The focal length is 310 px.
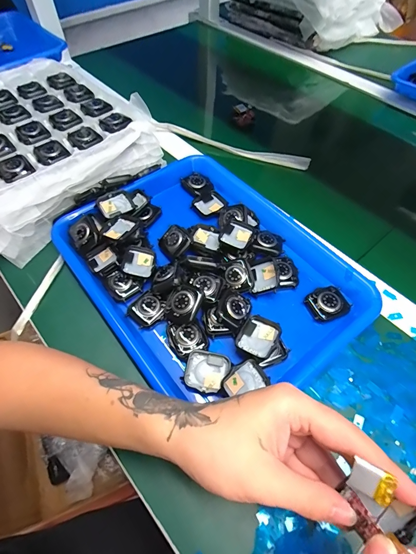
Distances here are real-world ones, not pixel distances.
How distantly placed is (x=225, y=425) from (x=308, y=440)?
0.065m

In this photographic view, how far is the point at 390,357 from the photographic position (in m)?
0.320

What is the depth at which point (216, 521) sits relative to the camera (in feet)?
0.821

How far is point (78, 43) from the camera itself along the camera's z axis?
1.157 meters

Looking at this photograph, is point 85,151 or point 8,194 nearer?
point 8,194

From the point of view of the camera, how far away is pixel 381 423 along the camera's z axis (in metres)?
0.289

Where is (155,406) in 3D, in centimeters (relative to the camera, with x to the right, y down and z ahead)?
(-3.7, 9.1, 21.8)

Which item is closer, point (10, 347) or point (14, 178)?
point (10, 347)

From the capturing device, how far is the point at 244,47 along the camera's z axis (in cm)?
82.4

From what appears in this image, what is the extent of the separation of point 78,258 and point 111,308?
7.7cm

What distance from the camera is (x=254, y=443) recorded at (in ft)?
0.609

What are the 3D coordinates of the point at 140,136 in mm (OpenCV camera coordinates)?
(-94, -196, 429)

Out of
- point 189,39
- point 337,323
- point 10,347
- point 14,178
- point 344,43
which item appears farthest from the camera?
point 189,39

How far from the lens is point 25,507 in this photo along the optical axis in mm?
775

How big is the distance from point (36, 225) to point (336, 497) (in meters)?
0.407

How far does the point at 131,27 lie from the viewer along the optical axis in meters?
1.219

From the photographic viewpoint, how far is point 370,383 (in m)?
0.305

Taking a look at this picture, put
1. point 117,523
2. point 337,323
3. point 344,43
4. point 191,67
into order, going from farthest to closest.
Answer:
point 191,67 > point 344,43 > point 117,523 > point 337,323

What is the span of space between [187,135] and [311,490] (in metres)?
0.508

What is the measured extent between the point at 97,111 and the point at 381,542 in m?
0.543

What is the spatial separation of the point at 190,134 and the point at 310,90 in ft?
1.401

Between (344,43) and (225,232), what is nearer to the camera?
(225,232)

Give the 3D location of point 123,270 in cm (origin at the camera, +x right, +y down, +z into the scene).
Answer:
(-9.8, -0.7, 35.6)
